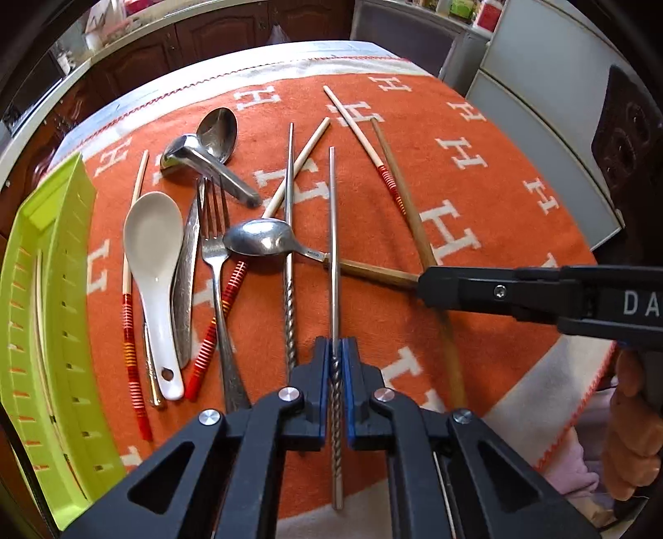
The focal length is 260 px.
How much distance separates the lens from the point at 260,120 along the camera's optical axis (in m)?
0.197

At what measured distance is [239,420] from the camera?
0.229 ft

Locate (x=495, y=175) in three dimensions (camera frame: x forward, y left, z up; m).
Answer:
(0.200, -0.166, 0.107)

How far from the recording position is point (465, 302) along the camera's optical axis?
93 mm

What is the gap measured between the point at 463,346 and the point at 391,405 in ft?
0.281

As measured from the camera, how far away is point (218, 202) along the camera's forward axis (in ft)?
0.517

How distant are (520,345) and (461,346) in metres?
0.053

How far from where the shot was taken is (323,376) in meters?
0.091

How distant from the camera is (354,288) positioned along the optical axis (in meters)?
0.143

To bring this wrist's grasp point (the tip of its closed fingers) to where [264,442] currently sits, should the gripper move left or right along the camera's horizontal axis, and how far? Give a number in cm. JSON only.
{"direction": "left", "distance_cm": 1.7}

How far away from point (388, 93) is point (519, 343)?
0.293m

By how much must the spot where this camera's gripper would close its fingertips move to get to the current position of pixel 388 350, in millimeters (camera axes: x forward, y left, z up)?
(0, -32, -2)

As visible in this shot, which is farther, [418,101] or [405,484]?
[418,101]

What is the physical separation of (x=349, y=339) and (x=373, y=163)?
0.139 meters

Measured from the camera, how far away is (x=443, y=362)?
0.130 meters

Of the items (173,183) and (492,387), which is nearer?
(492,387)

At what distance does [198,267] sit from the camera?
0.140 metres

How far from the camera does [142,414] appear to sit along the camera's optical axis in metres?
0.101

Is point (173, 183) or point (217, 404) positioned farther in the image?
point (173, 183)

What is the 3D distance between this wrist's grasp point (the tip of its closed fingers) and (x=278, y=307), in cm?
3.5

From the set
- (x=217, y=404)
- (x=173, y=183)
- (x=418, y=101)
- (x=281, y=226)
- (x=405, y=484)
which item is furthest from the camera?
(x=418, y=101)

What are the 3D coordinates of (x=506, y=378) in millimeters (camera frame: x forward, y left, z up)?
(127, -113, -62)

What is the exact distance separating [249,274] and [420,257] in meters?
0.101

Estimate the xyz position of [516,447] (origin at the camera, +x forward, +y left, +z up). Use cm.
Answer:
(10.8, -12.4, -11.0)

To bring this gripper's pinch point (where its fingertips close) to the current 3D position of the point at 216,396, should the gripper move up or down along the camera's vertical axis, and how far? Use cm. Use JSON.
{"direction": "down", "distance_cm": 2.5}

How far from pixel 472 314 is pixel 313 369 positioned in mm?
108

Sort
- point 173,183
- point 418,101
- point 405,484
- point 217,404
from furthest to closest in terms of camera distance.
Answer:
1. point 418,101
2. point 173,183
3. point 217,404
4. point 405,484
